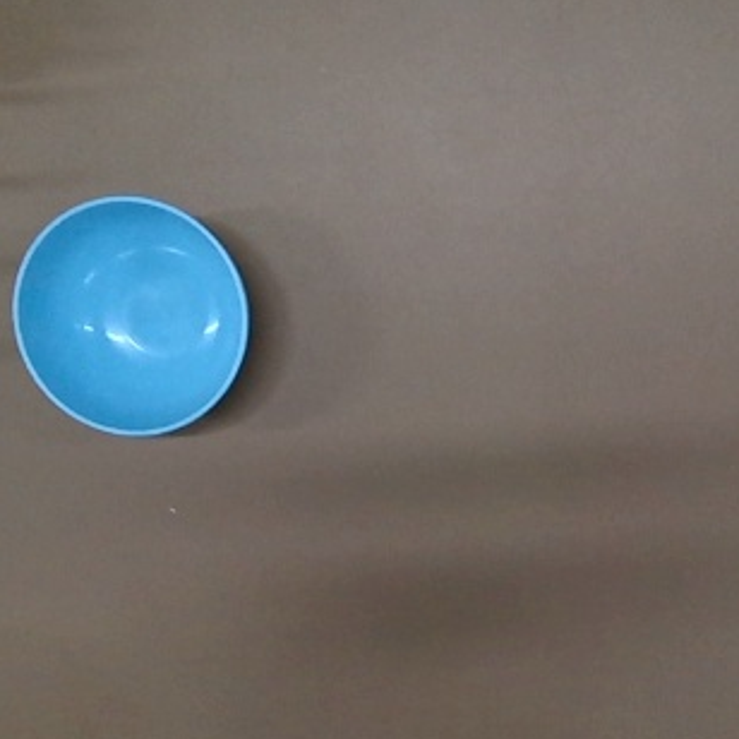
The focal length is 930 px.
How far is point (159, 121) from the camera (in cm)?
55.2
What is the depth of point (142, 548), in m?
0.592
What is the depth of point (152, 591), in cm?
59.5
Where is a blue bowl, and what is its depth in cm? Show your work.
Position in the image: (130, 313)
Edges: (44, 230), (216, 402)
Size in the image = √((216 − 44)² + (402 − 230)²) = 243 px
True size ≈ 13.5 cm
Depth = focal length × true size / size in the image = 930 × 13.5 / 243 = 51.7 cm
